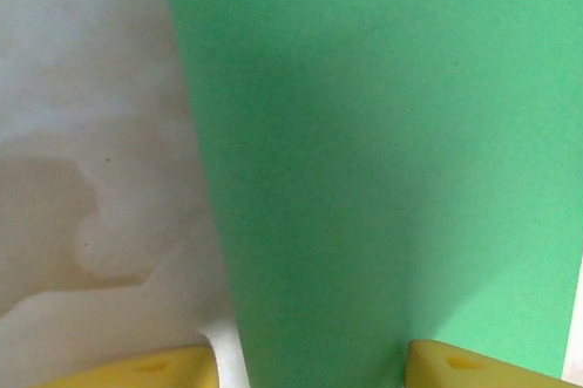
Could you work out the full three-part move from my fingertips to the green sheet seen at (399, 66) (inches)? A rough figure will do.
1 inch to the right, 2 inches up and 0 inches forward from the fingertips.

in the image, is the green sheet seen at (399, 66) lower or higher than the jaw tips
The green sheet seen at (399, 66) is higher in the image.

